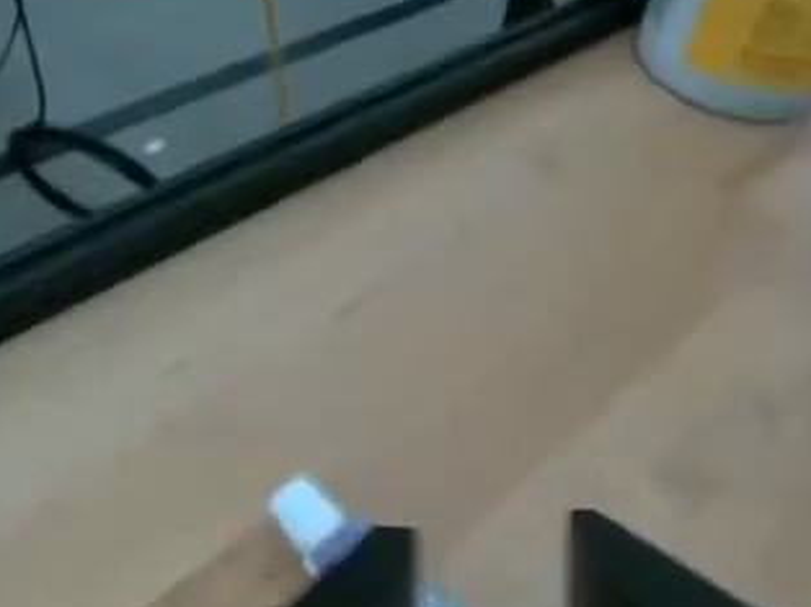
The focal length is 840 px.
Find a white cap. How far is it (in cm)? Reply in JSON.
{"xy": [308, 515], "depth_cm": 24.6}
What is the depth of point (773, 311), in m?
0.355
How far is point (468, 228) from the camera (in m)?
0.364
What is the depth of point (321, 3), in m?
2.211
